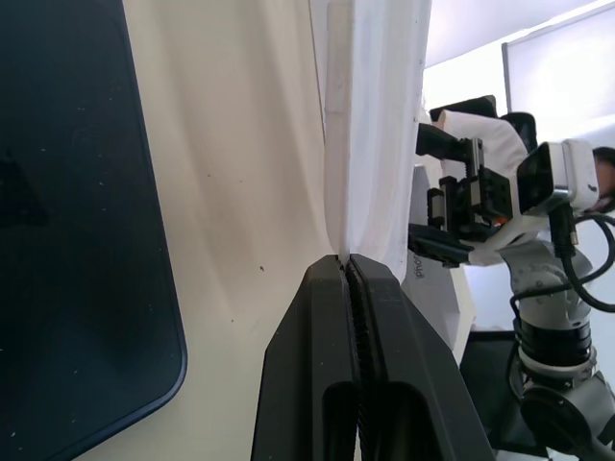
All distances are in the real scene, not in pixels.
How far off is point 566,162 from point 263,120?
189 millimetres

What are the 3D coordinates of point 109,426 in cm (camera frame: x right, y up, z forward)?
(-5.8, -5.6, 10.8)

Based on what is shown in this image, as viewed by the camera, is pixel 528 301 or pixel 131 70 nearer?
pixel 131 70

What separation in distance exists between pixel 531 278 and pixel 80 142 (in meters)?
0.342

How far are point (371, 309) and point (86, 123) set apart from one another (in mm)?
106

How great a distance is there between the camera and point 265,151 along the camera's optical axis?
8.71 inches

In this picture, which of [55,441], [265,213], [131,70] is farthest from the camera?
[265,213]

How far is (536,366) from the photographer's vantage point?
1.121 ft

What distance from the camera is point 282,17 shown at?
0.261 meters

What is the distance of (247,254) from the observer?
0.192 m

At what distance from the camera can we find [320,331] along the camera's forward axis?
66 mm

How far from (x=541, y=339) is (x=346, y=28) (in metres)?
0.351

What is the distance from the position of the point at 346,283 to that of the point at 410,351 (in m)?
0.023

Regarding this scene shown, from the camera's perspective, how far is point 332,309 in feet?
0.230

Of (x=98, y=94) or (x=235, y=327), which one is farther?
(x=235, y=327)

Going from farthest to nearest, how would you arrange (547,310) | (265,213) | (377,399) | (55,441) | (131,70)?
1. (547,310)
2. (265,213)
3. (131,70)
4. (55,441)
5. (377,399)

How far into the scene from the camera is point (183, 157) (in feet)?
0.537

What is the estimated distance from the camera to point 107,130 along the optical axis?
0.401 feet

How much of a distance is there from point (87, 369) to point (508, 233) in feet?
0.870

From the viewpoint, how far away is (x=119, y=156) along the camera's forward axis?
0.125 m

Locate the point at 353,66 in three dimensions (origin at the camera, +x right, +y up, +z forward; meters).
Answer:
(0.010, 0.038, 0.084)

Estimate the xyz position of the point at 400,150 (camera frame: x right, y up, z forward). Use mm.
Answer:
(33, 31, 137)

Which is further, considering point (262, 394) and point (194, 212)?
point (194, 212)
